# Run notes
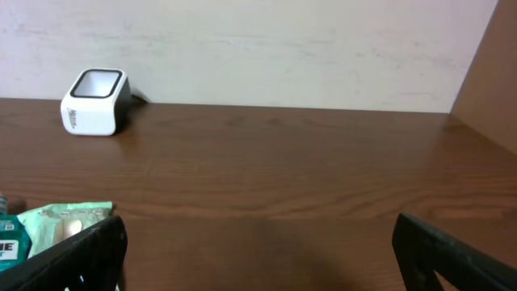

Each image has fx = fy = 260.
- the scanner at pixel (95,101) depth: 42 centimeters
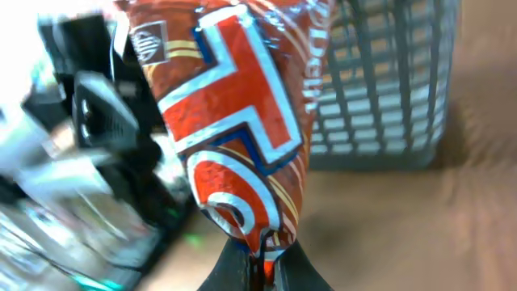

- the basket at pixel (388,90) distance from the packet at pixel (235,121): 30 centimeters
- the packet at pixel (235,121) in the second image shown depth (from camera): 7 centimeters
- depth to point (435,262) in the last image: 25 centimeters
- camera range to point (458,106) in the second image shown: 45 centimeters
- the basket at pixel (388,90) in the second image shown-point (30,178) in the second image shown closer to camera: The basket at pixel (388,90) in the second image shown
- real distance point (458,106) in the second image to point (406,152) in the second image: 19 centimeters
